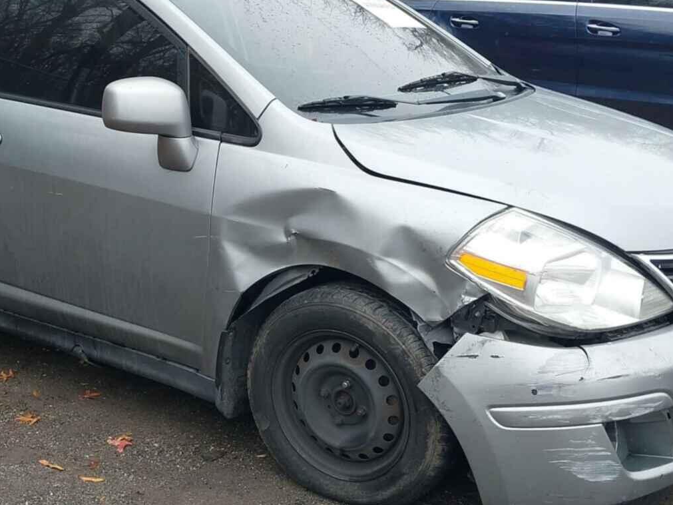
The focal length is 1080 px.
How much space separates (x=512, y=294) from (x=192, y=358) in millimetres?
1165

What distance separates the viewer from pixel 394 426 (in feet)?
10.6

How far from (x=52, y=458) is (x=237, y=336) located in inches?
33.2

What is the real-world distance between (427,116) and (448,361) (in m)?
1.01

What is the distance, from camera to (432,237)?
308 centimetres

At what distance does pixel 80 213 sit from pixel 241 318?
74cm

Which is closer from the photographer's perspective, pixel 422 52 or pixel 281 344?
pixel 281 344

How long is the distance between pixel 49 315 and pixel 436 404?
5.46ft

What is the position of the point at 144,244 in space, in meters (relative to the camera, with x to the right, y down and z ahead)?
(-0.65, -0.03, 3.63)

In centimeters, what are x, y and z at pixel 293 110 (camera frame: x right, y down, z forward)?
(-14, -45, 347)

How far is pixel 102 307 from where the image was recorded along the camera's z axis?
3808 mm

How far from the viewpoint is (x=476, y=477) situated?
10.1ft

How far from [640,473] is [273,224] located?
128 cm

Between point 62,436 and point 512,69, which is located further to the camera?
point 512,69

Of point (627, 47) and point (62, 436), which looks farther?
point (627, 47)

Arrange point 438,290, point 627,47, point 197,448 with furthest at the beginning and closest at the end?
1. point 627,47
2. point 197,448
3. point 438,290

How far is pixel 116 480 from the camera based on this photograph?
359cm

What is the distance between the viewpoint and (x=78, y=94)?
3819mm

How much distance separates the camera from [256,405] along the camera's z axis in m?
3.51

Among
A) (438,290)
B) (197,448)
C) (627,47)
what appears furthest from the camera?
(627,47)

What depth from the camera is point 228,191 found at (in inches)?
135

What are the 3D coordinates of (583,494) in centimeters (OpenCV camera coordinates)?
(67, 66, 298)

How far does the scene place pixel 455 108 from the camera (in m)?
3.87
